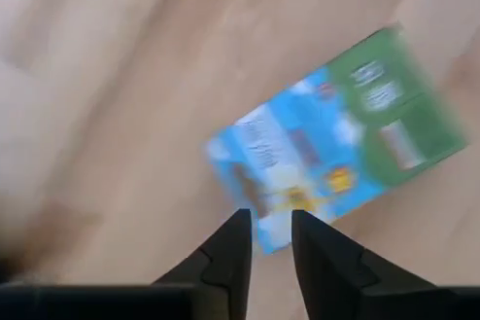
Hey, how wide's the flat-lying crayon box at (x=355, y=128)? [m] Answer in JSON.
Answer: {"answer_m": 0.069}
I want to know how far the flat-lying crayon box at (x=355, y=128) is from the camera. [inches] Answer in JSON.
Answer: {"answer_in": 6.1}
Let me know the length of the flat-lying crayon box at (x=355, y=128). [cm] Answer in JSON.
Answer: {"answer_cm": 11.0}
